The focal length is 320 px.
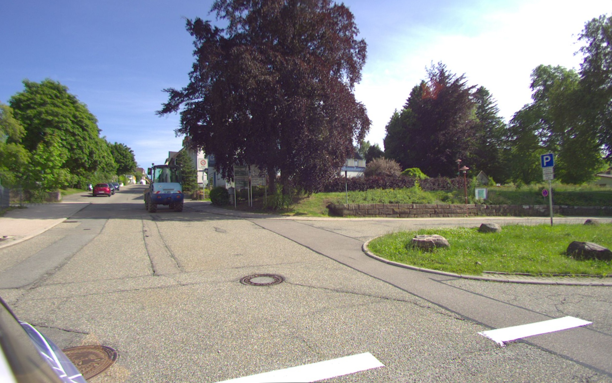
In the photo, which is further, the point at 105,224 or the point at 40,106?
the point at 40,106

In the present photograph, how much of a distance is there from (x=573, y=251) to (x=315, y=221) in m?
8.95

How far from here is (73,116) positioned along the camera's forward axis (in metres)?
31.1

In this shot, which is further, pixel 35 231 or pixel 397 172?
pixel 397 172

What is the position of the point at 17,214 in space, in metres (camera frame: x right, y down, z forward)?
(-12.98, 1.04, 14.52)

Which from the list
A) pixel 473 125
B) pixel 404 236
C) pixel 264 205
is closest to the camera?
pixel 404 236

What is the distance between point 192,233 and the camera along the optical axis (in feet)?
33.3

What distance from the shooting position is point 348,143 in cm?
2179

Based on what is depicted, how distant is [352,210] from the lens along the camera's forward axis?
1867cm

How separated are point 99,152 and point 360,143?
1142 inches

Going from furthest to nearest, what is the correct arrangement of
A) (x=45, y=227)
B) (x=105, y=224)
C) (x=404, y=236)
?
(x=105, y=224) > (x=45, y=227) > (x=404, y=236)

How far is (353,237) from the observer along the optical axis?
31.7 feet

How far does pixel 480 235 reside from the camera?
9.29m

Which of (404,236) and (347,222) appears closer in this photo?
(404,236)

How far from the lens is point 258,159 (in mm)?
17173

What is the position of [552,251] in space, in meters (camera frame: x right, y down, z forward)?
(5.85, 1.38, 7.41)

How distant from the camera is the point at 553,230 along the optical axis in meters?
9.78

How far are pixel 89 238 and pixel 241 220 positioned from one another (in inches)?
236

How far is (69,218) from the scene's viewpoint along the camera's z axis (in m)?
13.5

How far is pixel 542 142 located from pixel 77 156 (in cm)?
7430

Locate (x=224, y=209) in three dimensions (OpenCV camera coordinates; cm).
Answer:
(-458, 109, 1892)

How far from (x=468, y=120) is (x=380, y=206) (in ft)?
178

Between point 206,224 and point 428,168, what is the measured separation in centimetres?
5849
